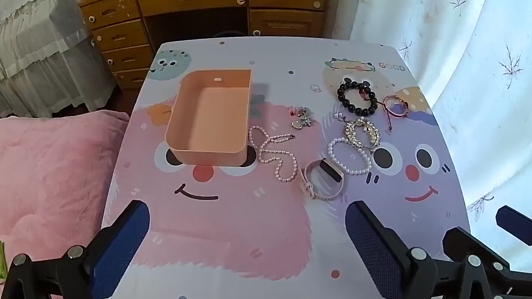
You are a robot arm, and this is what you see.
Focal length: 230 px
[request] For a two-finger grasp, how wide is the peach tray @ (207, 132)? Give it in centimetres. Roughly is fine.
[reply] 13 cm or so.
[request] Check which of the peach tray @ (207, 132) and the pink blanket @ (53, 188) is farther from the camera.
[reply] The pink blanket, by depth.
